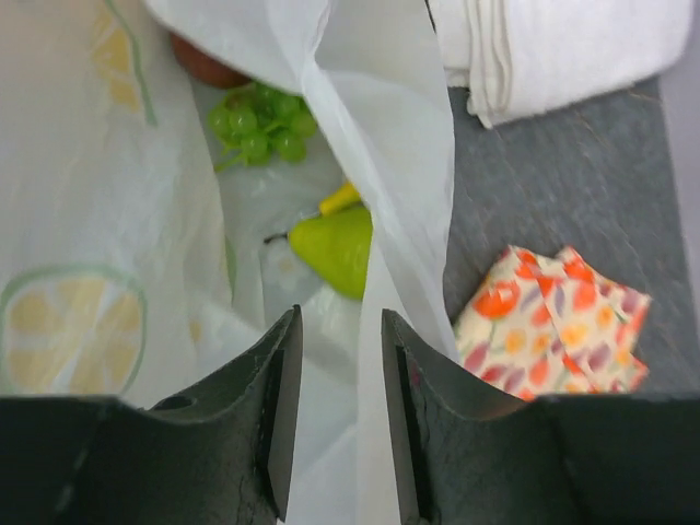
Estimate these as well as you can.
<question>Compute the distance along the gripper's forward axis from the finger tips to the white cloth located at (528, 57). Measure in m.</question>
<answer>Roughly 0.270m.</answer>
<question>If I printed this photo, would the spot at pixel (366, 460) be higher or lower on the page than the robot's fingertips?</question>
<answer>The spot at pixel (366, 460) is lower in the photo.</answer>
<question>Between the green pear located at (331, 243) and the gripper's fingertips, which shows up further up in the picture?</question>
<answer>In the picture, the green pear located at (331, 243) appears further up.</answer>
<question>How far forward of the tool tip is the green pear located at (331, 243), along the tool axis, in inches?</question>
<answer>5.5in in the pointing direction.</answer>
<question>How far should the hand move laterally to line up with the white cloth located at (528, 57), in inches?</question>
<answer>5.9in right or so.</answer>
